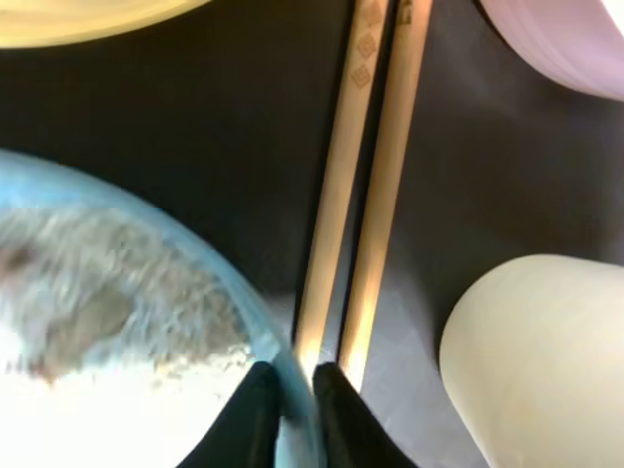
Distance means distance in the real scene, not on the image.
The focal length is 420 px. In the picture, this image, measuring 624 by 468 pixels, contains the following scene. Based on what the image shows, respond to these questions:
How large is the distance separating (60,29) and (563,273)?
130mm

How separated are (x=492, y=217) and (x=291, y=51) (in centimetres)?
7.3

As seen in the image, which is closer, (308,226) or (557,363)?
(557,363)

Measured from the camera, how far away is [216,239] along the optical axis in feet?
0.365

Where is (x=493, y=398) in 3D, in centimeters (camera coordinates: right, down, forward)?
(4.2, 3.8, 9.9)

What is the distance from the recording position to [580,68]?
96 millimetres

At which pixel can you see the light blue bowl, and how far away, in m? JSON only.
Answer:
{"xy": [66, 286], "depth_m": 0.101}

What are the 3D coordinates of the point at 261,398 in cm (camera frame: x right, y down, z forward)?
(-0.9, 2.9, 7.4)

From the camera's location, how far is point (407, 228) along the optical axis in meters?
0.120

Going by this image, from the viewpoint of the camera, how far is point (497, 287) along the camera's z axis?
0.387ft

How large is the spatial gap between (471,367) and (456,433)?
0.041 metres

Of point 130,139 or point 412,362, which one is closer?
point 130,139

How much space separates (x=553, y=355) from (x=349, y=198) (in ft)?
0.185

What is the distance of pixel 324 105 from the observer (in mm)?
109

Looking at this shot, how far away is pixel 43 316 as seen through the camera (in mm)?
101

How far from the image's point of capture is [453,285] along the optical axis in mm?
127

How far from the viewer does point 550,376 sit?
0.086 metres
